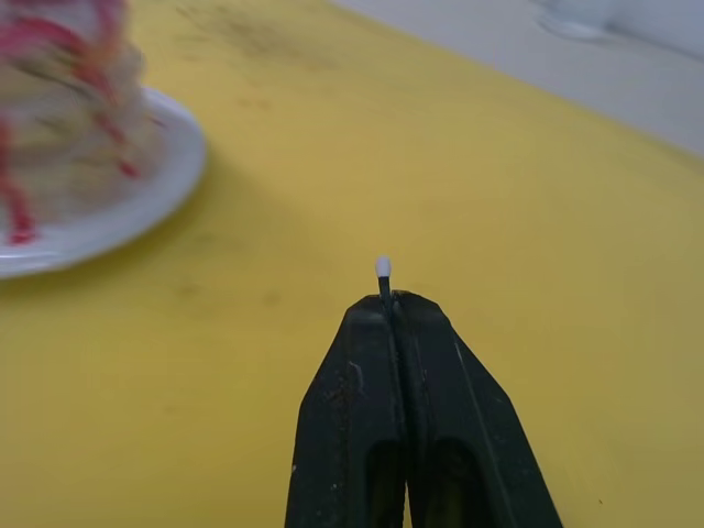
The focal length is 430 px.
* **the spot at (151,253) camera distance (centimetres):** 15
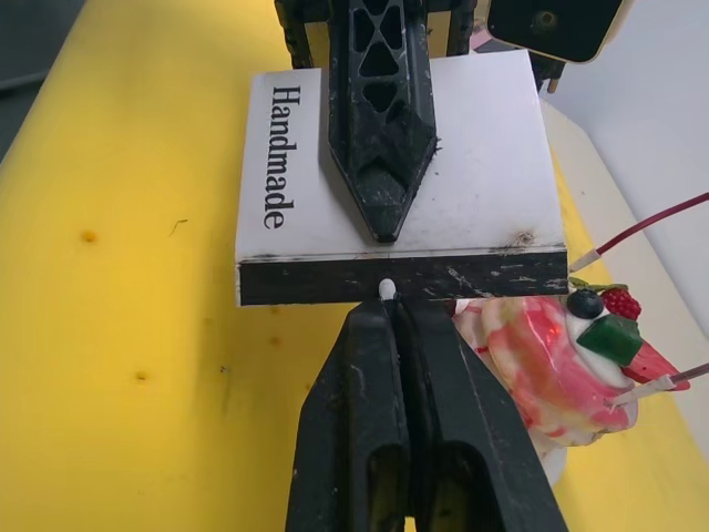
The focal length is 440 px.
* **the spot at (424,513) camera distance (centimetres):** 6
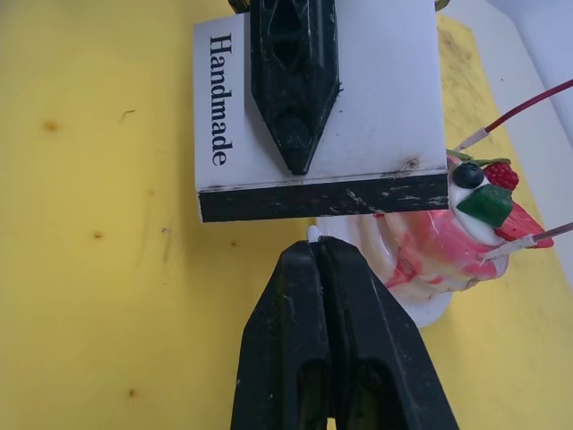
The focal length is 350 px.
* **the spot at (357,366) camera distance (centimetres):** 6
